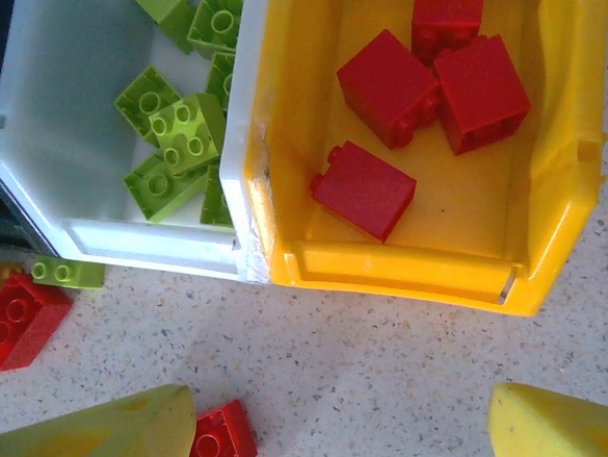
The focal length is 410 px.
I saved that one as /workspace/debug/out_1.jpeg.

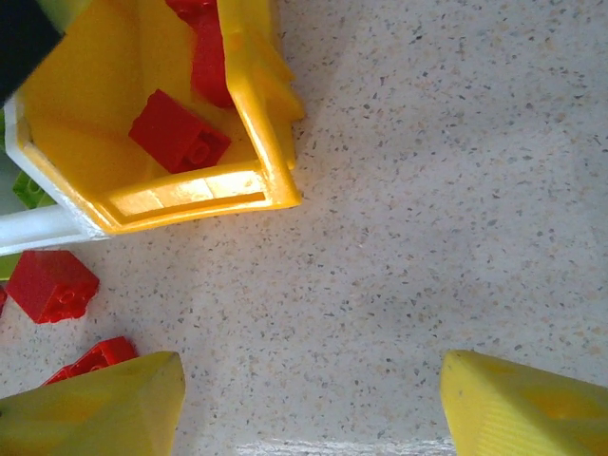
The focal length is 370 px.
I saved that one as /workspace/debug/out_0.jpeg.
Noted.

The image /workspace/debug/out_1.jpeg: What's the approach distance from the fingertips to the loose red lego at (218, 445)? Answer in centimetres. 7.0 cm more.
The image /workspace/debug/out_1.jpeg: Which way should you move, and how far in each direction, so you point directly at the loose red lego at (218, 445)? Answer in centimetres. The move is 5.9 cm to the left and 10.2 cm down.
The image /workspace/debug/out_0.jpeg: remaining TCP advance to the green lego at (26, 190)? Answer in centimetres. Something like 18.6 cm.
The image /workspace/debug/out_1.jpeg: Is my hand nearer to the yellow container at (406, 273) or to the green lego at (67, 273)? It's the yellow container that's closer.
